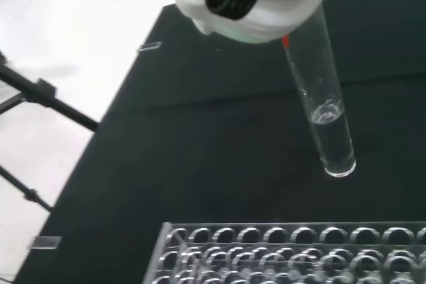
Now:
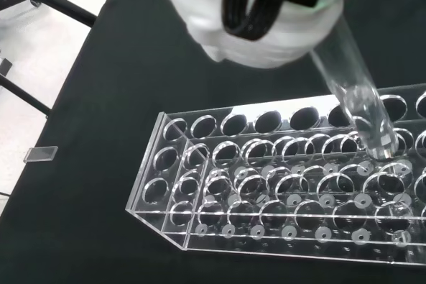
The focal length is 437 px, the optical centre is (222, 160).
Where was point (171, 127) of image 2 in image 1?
[174, 235]
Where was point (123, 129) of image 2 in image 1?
[123, 225]
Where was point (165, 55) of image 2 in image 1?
[161, 165]
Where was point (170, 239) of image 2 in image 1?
out of view
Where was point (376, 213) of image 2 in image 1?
out of view
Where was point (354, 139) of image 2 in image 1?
[312, 253]
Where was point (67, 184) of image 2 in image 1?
[70, 272]
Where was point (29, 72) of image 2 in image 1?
[1, 143]
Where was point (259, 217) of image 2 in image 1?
out of view
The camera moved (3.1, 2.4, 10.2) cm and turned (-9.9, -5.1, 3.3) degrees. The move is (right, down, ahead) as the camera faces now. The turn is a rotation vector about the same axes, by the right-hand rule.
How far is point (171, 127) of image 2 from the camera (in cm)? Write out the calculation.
In image 1: (174, 235)
Lens distortion: small
Without the rotation = (174, 235) rotated by (9.9, 5.1, -3.3) degrees = (216, 160)
Disparity in x = 216 − 171 = 45 px
Pixels from centre = 216 − 222 = -6 px
Depth = (focal length × move right − pixels from centre × move ahead) / disparity = (437 × 3.1 − (-6) × 10.2) / 45 = (1354.7 − (-61.2)) / 45 = 1415.9 / 45 = 31.5 cm
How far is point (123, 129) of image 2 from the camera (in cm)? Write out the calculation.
In image 1: (123, 225)
Lens distortion: small
Without the rotation = (123, 225) rotated by (9.9, 5.1, -3.3) degrees = (166, 153)
Disparity in x = 166 − 123 = 43 px
Pixels from centre = 166 − 222 = -56 px
Depth = (focal length × move right − pixels from centre × move ahead) / disparity = (437 × 3.1 − (-56) × 10.2) / 43 = (1354.7 − (-571.2)) / 43 = 1925.9 / 43 = 44.8 cm
